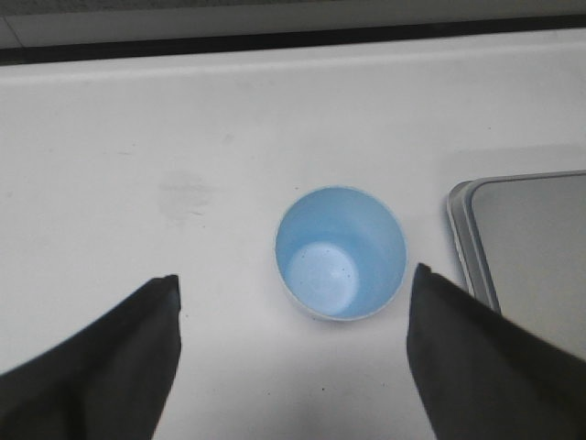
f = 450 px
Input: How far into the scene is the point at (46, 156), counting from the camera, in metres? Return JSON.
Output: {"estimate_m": 0.337}
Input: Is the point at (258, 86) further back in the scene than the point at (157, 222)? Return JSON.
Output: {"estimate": true}
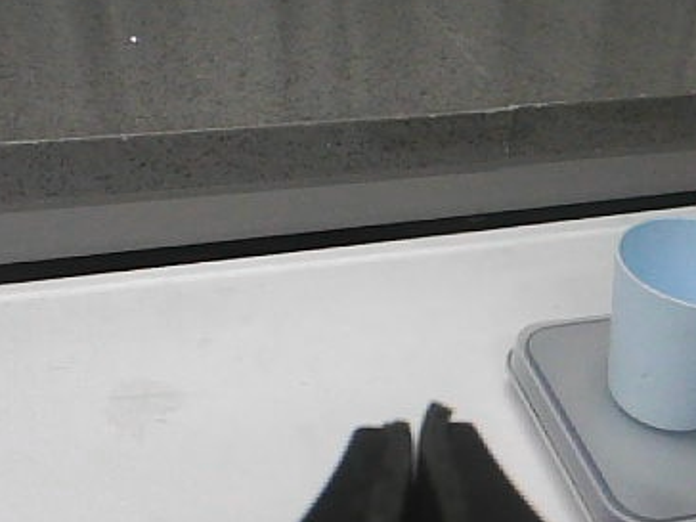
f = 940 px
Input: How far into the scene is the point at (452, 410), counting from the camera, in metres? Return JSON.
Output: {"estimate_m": 0.505}
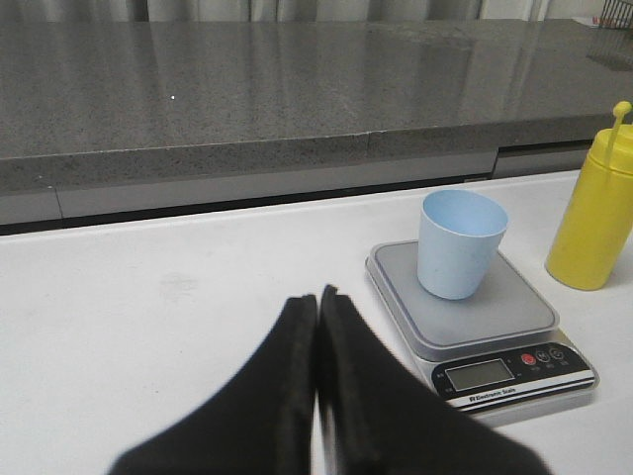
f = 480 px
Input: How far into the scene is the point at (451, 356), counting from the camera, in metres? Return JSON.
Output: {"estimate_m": 0.413}
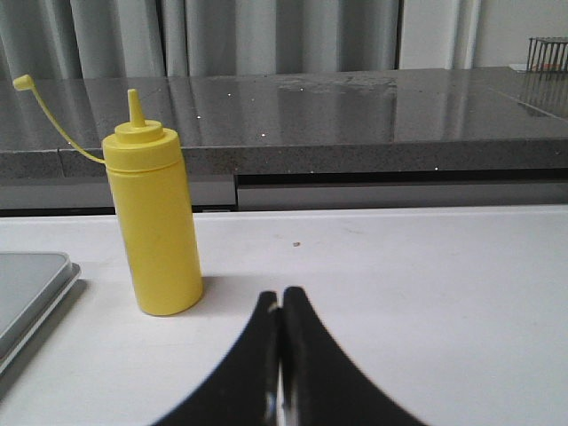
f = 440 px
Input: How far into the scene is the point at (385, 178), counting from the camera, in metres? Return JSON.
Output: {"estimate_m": 0.599}
